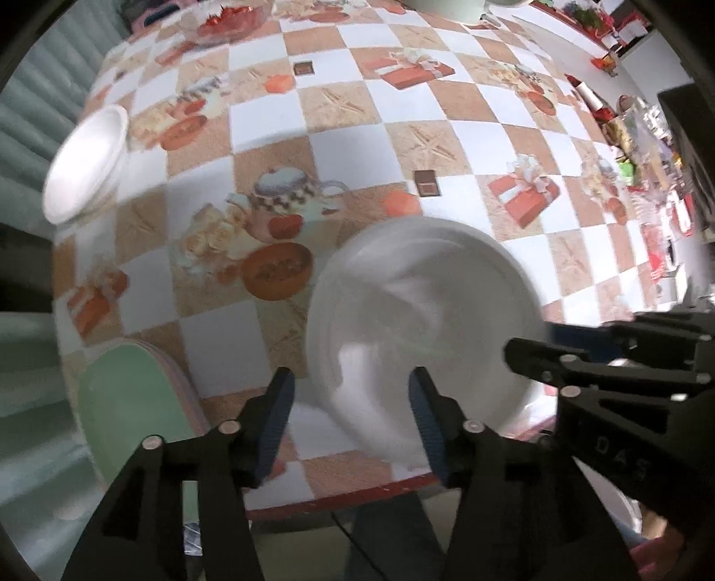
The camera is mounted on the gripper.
Estimate the camera's range to the spot at 564,288. A rough figure will do.
0.21 metres
Give a pixel on the table, and its distance along the optical axis in m.
402,147, 0.20 metres
